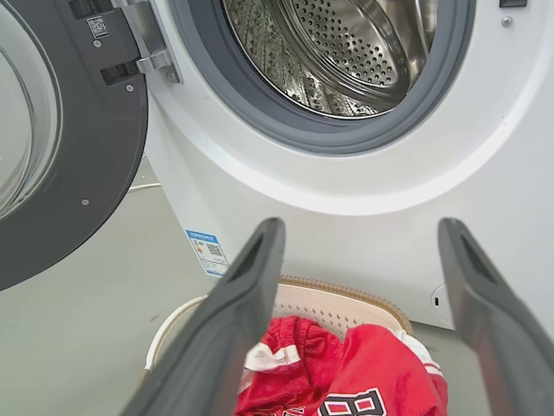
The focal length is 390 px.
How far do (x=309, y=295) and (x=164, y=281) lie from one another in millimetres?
424

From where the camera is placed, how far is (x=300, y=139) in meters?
0.496

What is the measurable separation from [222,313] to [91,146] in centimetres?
48.1

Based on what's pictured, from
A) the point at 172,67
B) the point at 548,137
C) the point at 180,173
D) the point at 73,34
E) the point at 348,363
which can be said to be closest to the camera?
the point at 548,137

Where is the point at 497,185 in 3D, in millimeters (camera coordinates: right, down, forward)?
(228, -24, 374)

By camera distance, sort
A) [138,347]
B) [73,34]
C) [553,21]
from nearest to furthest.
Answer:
[553,21] < [73,34] < [138,347]

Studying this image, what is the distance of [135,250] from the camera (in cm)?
99.6

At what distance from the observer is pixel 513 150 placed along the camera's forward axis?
0.345 metres

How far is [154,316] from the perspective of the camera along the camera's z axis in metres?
0.793

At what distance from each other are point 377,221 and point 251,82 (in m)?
0.255

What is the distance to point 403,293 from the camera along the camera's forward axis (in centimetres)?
55.1

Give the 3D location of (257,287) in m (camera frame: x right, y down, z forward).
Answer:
(-0.004, 0.018, 0.089)

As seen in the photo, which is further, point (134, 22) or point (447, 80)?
point (134, 22)

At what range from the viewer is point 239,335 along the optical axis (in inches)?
3.26

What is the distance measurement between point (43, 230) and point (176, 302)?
0.335m

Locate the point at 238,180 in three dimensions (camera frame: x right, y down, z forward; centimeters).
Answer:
(-5.3, -3.9, 57.5)

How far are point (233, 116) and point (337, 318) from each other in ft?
1.012

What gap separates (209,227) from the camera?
2.251 feet

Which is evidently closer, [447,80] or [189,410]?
[189,410]

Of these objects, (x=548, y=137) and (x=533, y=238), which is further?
(x=533, y=238)

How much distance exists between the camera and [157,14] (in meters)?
0.498

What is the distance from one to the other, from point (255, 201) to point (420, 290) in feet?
0.885

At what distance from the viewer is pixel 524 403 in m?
0.057
